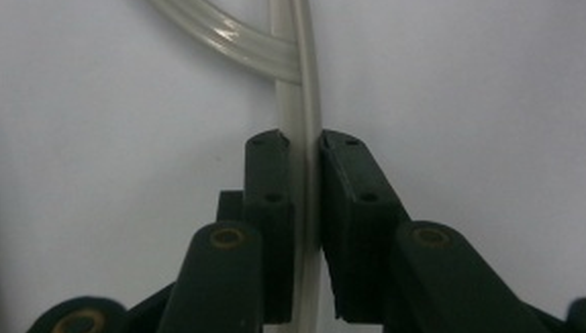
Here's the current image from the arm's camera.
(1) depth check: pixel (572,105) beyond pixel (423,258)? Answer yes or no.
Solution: yes
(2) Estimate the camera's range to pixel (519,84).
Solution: 12.0 cm
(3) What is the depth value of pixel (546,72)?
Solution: 12.1 cm
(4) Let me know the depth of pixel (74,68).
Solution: 11.0 cm
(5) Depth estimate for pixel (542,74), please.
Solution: 12.1 cm
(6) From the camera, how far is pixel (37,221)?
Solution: 10.9 cm
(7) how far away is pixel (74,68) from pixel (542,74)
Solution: 12.3 cm
